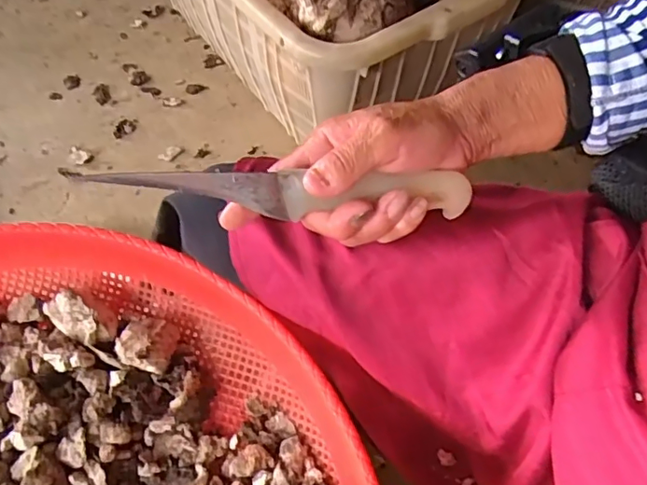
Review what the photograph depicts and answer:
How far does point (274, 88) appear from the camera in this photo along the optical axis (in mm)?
778

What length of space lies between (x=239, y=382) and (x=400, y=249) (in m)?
0.17

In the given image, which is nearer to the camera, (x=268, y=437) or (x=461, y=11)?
(x=268, y=437)

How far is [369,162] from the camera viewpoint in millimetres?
284

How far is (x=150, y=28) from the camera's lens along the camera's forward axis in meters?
1.04

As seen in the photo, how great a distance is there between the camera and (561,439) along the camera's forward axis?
316 mm

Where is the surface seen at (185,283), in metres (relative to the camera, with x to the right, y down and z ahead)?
(-0.104, 0.031, 0.393)

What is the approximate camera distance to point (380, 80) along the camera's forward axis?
699 mm

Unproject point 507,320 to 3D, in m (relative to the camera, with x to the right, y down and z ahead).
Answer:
(0.116, 0.049, 0.332)

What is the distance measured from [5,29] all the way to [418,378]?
44.15 inches

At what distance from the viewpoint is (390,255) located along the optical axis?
32.7cm

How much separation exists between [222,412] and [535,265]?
0.796 feet

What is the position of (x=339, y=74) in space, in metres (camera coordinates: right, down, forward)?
(0.019, -0.200, 0.621)

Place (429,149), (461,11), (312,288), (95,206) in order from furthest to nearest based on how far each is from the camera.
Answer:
(95,206)
(461,11)
(312,288)
(429,149)

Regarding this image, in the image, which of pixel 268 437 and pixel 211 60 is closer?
pixel 268 437

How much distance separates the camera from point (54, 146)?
2.873 feet

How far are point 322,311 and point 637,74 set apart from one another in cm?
23.1

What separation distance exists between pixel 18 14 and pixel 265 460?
43.57 inches

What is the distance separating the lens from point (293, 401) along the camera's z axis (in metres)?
0.37

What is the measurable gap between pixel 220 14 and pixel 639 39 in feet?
2.03

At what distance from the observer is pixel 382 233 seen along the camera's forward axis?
0.31 metres

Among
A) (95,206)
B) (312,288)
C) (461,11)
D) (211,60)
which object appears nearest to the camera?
(312,288)

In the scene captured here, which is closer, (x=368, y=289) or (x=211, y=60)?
(x=368, y=289)
